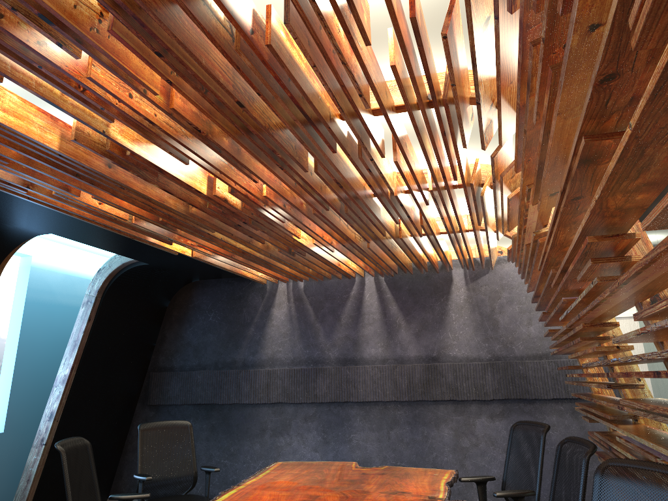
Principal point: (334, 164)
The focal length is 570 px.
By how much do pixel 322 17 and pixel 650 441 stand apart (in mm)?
2571

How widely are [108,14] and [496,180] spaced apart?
2768 millimetres

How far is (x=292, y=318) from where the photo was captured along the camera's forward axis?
8248 millimetres

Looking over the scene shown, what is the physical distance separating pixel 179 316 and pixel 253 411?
1.85 m

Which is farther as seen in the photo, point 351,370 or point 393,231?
point 351,370

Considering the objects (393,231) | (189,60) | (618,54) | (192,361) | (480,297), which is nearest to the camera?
(618,54)

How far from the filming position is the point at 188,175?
13.6 ft

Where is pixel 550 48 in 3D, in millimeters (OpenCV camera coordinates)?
(765, -410, 2018)

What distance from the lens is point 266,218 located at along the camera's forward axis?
16.8ft

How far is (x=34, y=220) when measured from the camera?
17.6ft

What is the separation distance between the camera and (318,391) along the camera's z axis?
7789 millimetres

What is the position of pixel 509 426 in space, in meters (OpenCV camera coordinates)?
(2.16, 3.23, 7.04)

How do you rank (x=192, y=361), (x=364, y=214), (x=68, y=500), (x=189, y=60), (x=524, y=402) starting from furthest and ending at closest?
(x=192, y=361) → (x=524, y=402) → (x=364, y=214) → (x=68, y=500) → (x=189, y=60)

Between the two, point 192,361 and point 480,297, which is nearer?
point 480,297

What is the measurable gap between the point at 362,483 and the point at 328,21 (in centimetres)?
367

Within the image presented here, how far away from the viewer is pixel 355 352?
7848 mm

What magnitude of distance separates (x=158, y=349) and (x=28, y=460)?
7.19 feet

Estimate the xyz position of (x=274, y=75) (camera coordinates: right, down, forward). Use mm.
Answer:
(-280, -419, 2685)

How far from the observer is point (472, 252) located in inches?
310

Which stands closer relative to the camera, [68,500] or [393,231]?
[68,500]

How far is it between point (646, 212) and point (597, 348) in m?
3.08

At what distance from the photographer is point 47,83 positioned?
2.87m

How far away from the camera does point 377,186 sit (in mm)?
4468
